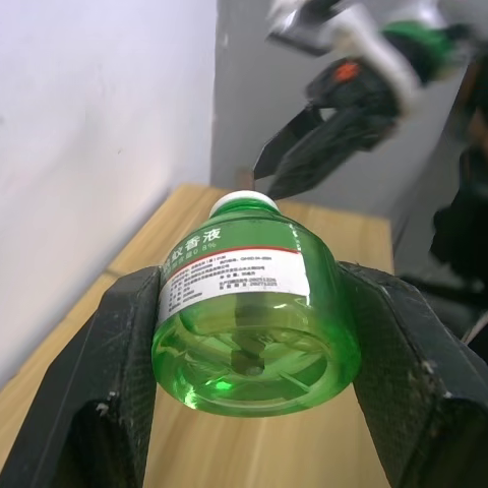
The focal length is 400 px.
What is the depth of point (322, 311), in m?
0.072
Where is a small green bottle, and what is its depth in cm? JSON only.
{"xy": [254, 341], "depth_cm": 7.4}
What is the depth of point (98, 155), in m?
0.401
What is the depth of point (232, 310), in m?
0.071
